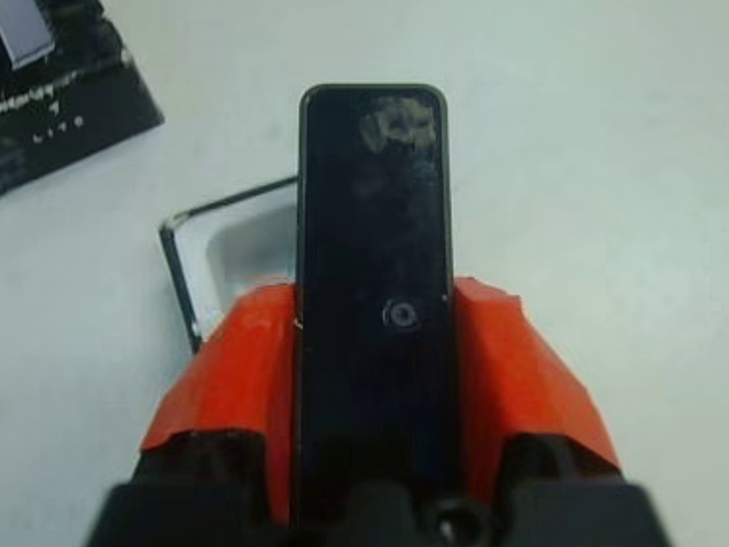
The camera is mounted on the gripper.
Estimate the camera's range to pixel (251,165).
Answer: 0.177 m, roughly.
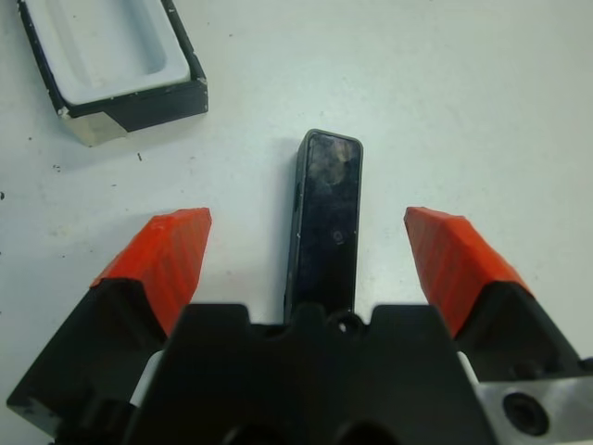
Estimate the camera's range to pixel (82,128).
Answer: 0.093 m, roughly.
